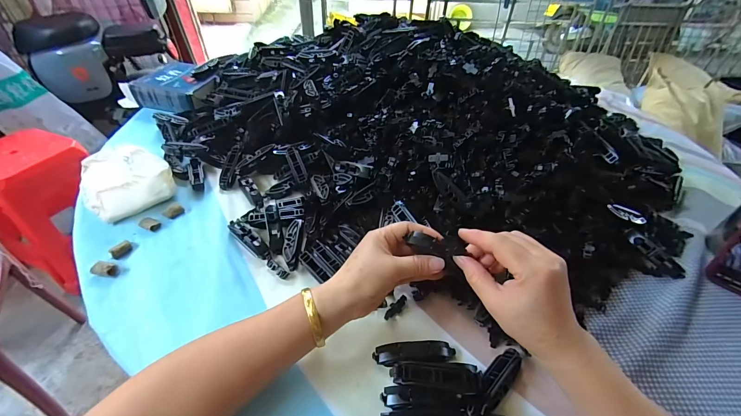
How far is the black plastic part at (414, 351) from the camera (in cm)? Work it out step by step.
Endpoints: (372, 356), (454, 349)
Real span ≈ 8.2 cm
Span in the image = √((454 - 372)² + (356 - 349)²) = 82 px
Focal length ≈ 330 px
Distance from the camera = focal length · real span / span in the image = 330 · 8.2 / 82 = 33.0 cm
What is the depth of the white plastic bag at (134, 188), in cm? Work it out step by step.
Endpoints: (84, 202), (167, 163)
Real span ≈ 13.6 cm
Span in the image = √((167 - 84)² + (202 - 163)²) = 92 px
Distance from the camera = focal length · real span / span in the image = 330 · 13.6 / 92 = 48.8 cm
